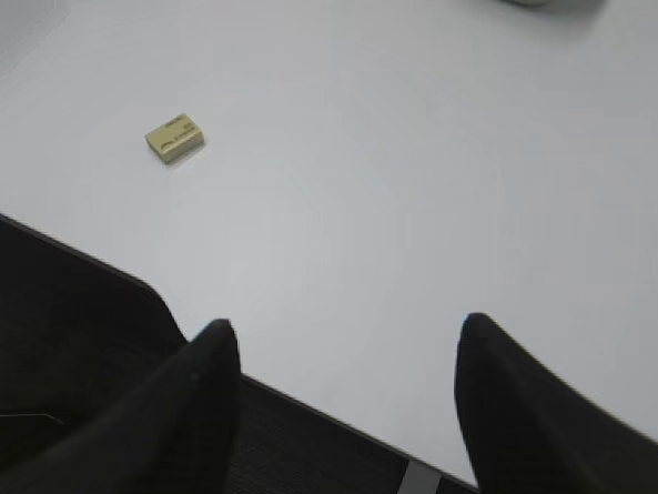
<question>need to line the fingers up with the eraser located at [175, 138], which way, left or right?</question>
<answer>The eraser located at [175, 138]? left.</answer>
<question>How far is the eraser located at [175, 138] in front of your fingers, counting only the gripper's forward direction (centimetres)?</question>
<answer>About 26.6 centimetres, forward only.</answer>
